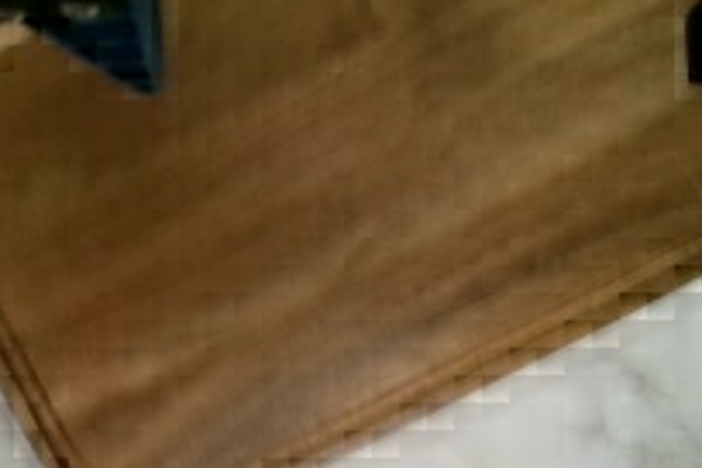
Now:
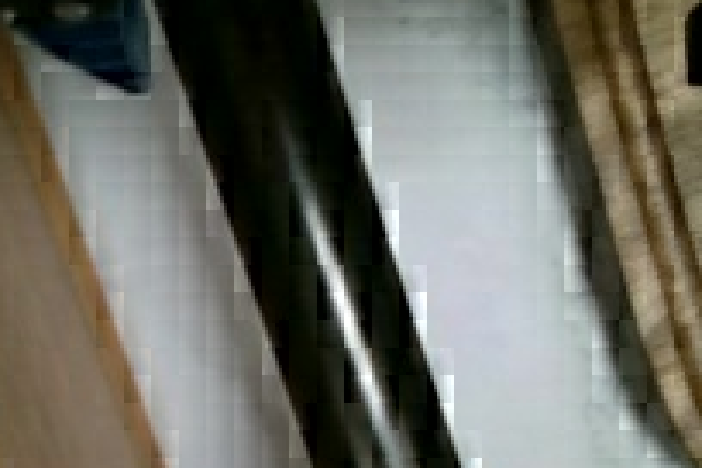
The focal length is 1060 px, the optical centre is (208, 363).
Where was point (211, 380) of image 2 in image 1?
out of view
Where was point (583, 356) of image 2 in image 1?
[24, 460]
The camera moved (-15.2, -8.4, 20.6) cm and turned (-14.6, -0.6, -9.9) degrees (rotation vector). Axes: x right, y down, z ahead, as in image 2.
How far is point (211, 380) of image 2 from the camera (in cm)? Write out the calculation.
Same point in image 1: out of view, so can't triangulate
Depth by eye ≈ 24.2 cm
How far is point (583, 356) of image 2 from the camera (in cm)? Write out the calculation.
Same point in image 1: (24, 460)
Lens distortion: small
With the camera's turn undone = (24, 460) rotated by (14.6, 0.6, 9.9) degrees = (43, 157)
Shift in x = 43 - 583 = -540 px
Pixels from centre = 43 - 208 = -165 px
Depth = (focal length * move right - pixels from centre * move ahead) / shift = (1060 * (-15.2) - (-165) * 20.6) / (-540) = (-16112 - (-3399)) / (-540) = -12713 / (-540) = 23.5 cm
